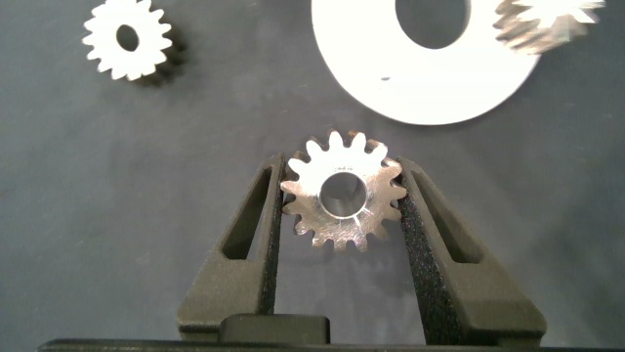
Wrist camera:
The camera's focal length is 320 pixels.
white disc pixel = (429, 72)
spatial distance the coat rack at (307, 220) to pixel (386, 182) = Not in view
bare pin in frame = No
measured distance pixel (20, 310) to pixel (131, 251) = 7.7 cm
greater camera distance (pixel (590, 54), pixel (457, 266)) = Pixel (590, 54)
dark mat visible = Yes
